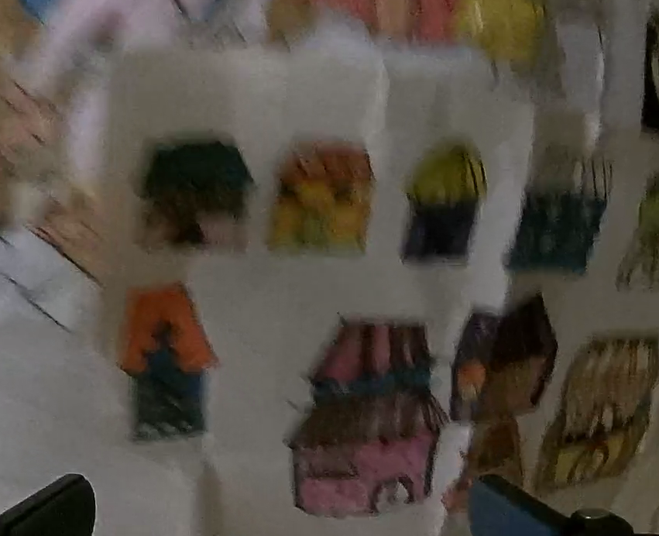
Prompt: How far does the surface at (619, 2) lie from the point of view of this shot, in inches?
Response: Estimated at 9.3 in.

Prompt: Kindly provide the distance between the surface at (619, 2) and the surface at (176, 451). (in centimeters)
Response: 31.5 cm or so.

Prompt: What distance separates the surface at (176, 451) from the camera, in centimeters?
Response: Its depth is about 27.7 cm.

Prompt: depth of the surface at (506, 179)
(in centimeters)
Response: About 25.1 cm.

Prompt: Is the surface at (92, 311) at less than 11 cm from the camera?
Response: no

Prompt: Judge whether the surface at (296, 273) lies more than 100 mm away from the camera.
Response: yes

